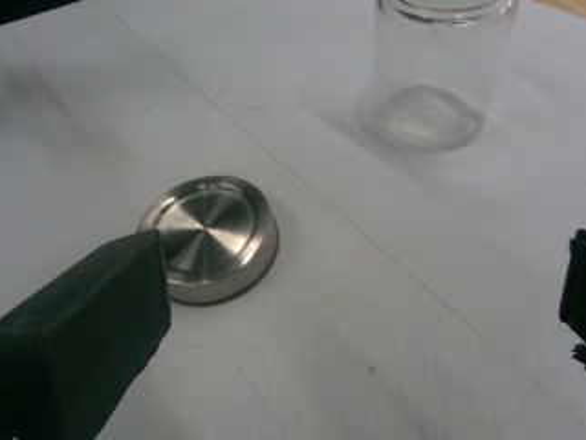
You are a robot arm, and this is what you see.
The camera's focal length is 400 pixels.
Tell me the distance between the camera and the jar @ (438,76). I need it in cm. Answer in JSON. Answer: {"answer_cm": 22.3}
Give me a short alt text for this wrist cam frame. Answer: Gripper near a metal lid and glass jar
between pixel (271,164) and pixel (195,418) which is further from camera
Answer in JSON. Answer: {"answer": "pixel (271,164)"}
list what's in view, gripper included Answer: round metal lid, clear glass jar, dark gripper fingers, white paper surface
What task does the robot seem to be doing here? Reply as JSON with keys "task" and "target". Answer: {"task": "probably picking up the lid, maybe to put it on the jar", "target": "metal lid"}
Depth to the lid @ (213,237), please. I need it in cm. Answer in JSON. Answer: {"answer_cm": 20.7}
